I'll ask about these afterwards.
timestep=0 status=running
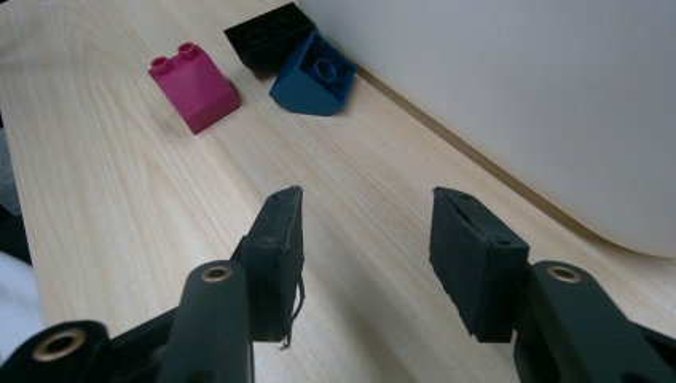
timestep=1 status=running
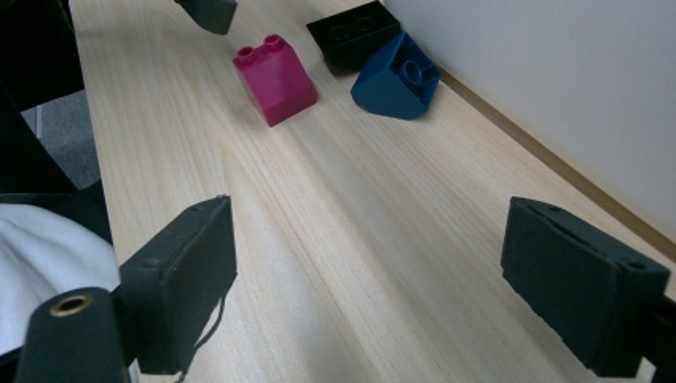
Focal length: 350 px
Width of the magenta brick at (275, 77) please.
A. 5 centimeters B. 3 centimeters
B.
